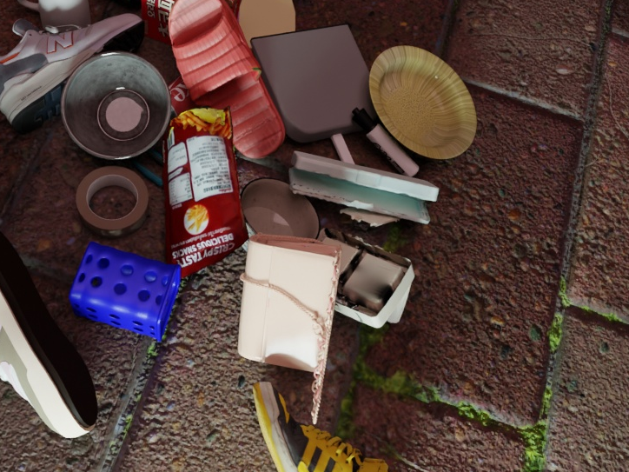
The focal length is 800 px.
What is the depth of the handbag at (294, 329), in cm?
91.1
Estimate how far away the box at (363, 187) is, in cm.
107.5
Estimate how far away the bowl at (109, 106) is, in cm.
107.9
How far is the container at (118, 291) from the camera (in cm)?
98.0
